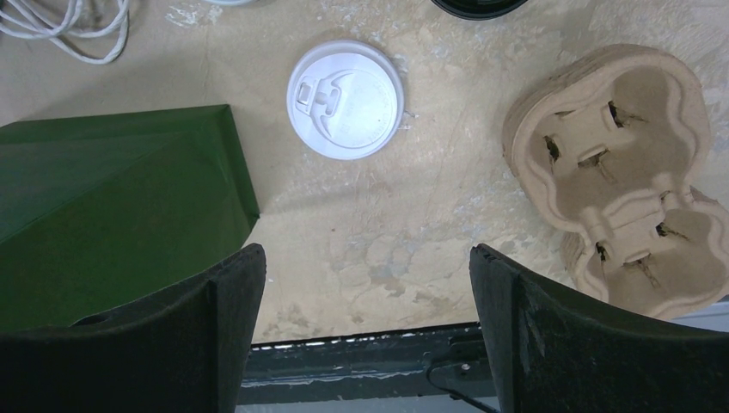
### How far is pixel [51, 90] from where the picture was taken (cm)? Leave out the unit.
31.6

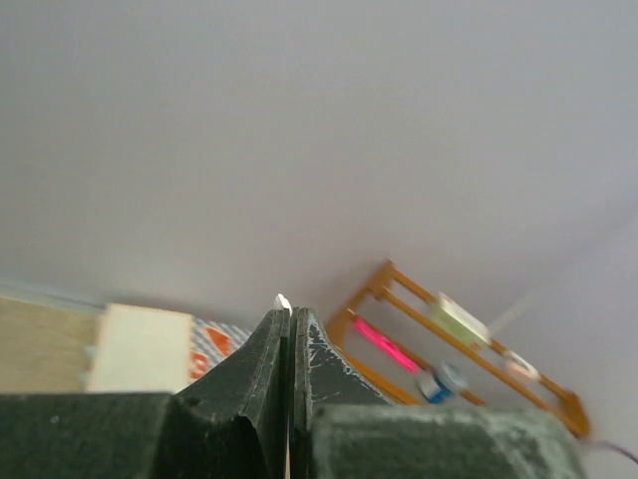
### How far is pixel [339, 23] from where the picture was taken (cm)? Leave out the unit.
53.6

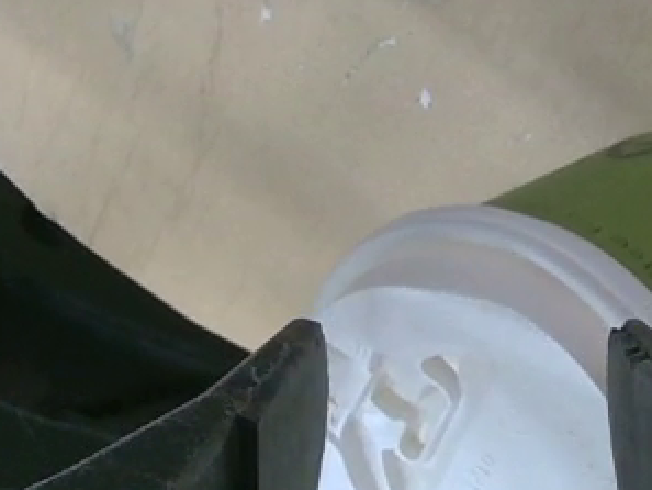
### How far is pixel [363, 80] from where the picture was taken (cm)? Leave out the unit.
32.0

